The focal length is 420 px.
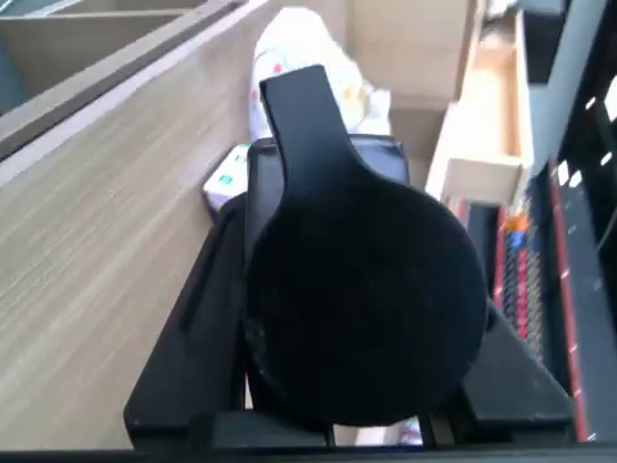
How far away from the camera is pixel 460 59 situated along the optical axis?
0.93m

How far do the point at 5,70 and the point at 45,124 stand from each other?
2.374 ft

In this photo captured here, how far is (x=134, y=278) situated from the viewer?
1.313 feet

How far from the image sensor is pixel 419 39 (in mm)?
935

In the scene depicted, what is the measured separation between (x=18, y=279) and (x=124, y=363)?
6.33 inches

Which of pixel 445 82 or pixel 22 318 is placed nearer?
pixel 22 318

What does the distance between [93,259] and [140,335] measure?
11.7cm

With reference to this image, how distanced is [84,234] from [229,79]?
0.26 metres

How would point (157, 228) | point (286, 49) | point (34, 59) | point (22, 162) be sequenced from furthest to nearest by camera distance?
point (34, 59)
point (286, 49)
point (157, 228)
point (22, 162)

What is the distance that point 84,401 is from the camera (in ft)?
1.20

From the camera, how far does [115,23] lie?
2.522 ft

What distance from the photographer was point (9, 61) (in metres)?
0.89

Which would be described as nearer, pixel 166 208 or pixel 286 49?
pixel 166 208

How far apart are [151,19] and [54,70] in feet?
1.06

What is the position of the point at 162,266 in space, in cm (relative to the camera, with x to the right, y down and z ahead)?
(-15.6, 3.8, 44.0)

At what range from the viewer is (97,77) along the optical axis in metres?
0.42

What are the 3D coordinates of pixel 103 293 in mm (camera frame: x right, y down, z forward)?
(-183, 56, 364)

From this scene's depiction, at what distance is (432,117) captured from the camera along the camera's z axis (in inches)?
39.00

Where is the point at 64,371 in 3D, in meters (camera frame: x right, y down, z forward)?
(-0.203, 0.116, 0.336)

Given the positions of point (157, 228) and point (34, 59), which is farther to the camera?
point (34, 59)

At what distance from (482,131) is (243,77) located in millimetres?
1109

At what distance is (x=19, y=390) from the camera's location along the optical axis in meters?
0.30

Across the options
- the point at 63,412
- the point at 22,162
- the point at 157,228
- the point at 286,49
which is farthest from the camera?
the point at 286,49
